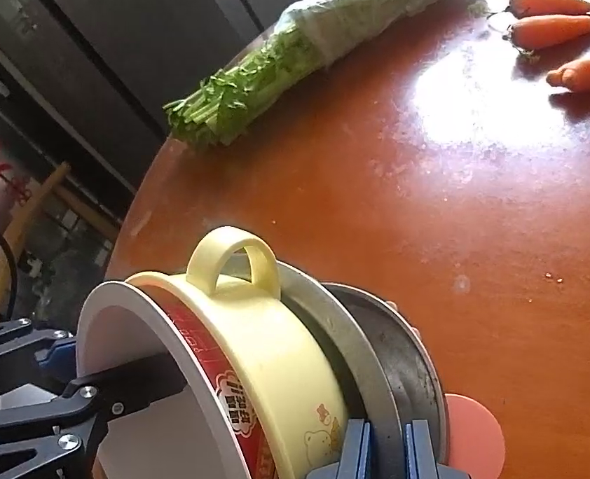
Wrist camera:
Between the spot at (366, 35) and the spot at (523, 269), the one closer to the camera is the spot at (523, 269).
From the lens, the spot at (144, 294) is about 11.7 cm away.
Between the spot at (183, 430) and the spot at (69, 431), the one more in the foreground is the spot at (69, 431).
